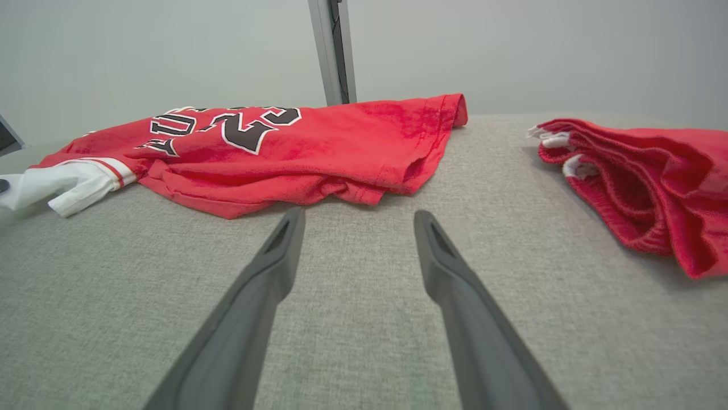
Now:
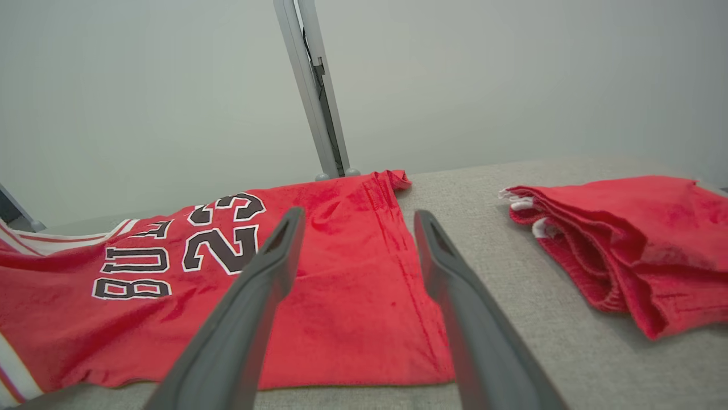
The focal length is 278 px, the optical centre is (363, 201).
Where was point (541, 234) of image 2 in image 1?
[572, 174]
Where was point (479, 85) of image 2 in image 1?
[508, 33]
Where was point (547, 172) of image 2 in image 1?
hidden
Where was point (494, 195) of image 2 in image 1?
[519, 137]
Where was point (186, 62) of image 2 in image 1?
out of view
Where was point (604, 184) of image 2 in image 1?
[646, 130]
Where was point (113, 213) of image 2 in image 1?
hidden
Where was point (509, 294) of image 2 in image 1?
[534, 228]
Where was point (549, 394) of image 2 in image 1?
on the gripper
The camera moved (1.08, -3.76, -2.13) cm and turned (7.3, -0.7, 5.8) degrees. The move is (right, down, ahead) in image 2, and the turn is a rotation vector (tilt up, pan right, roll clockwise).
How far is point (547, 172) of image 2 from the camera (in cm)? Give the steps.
Match in image 1: hidden, so can't triangulate
Depth by eye ≈ 33.5 cm
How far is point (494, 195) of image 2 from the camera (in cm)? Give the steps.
Match in image 1: (519, 137)
Lens distortion: small
Corrected for the turn = (519, 137) rotated by (-7.3, 0.7, -5.8) degrees = (514, 158)
Parallax in y = 158 - 195 = -37 px
Pixels from centre = 158 - 201 = -43 px
Depth = (focal length × move down - pixels from centre × move ahead) / parallax = (278 × (-3.76) - (-43) × (-2.13)) / (-37) = (-1045.28 - 91.59) / (-37) = -1136.87 / (-37) = 30.7 cm
